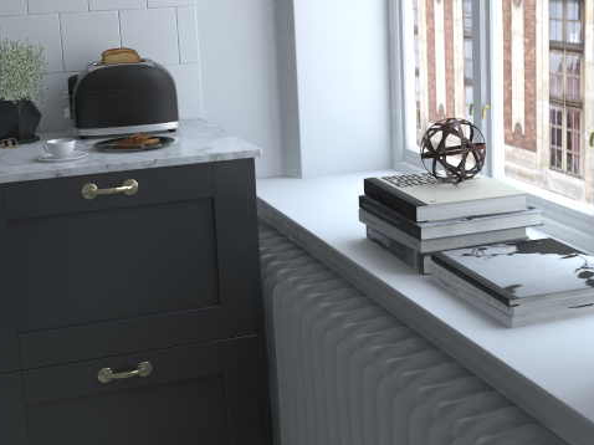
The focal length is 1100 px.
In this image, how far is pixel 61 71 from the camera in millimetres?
3135

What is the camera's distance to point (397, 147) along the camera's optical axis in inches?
133

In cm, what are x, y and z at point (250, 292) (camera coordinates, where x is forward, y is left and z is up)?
(279, 12, -18)

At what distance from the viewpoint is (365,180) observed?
2.55m

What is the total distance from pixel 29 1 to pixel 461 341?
172 cm

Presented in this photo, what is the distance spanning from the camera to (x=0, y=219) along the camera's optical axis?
8.40 feet

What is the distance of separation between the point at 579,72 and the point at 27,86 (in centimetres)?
143

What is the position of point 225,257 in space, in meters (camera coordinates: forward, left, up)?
(2.75, 0.18, -0.09)

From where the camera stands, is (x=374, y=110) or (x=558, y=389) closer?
(x=558, y=389)

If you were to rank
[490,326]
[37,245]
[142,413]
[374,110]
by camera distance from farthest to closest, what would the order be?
[374,110] > [142,413] > [37,245] > [490,326]

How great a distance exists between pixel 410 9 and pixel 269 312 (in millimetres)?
1030

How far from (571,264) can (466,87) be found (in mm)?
955

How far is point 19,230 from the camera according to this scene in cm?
259

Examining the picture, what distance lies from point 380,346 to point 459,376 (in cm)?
20

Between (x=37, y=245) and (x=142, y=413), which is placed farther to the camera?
(x=142, y=413)

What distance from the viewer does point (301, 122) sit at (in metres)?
3.30

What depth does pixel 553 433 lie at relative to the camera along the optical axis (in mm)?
1795

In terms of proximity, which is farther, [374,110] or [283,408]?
[374,110]

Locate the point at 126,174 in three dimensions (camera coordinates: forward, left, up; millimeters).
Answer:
(2628, 406, 114)

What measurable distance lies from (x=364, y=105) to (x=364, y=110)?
2 centimetres

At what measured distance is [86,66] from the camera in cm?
303

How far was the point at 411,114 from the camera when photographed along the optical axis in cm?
333

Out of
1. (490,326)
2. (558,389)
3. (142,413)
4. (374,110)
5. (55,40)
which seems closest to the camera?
(558,389)
